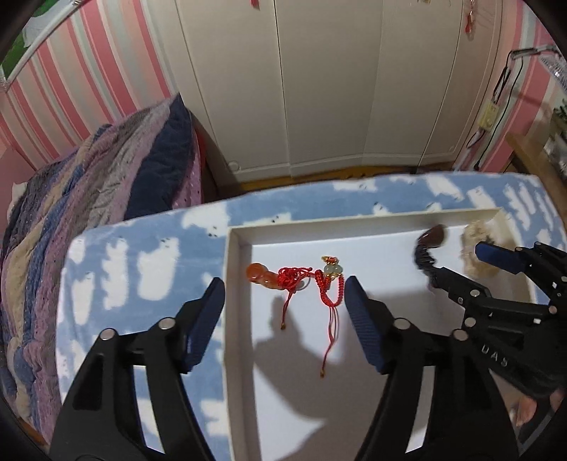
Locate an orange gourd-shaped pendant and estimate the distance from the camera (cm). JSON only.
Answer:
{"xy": [260, 276], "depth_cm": 18.6}

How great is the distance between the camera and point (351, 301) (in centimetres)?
10.2

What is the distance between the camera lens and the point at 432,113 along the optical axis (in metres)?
0.81

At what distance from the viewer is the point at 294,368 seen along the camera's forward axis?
15.2 centimetres

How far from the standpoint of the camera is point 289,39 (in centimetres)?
55.2

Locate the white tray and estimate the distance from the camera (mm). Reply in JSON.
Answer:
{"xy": [232, 319], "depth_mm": 166}

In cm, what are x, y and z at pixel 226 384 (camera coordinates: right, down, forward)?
(-4.2, 11.7, 12.7)

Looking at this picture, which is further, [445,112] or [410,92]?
[445,112]

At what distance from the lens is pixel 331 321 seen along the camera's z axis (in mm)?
170

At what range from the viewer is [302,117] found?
0.85m

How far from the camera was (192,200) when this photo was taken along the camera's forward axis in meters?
0.65

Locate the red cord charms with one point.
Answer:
(290, 279)

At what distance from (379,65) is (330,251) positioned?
0.87m

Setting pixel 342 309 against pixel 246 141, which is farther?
pixel 246 141

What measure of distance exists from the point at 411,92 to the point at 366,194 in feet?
2.96

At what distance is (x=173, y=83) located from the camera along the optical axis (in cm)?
105.7

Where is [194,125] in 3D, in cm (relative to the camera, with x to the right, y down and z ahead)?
(-37.6, -42.6, 80.5)

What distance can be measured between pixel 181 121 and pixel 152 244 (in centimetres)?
69.8

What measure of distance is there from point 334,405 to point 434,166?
4.854 feet

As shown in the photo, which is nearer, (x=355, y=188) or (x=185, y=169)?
(x=355, y=188)
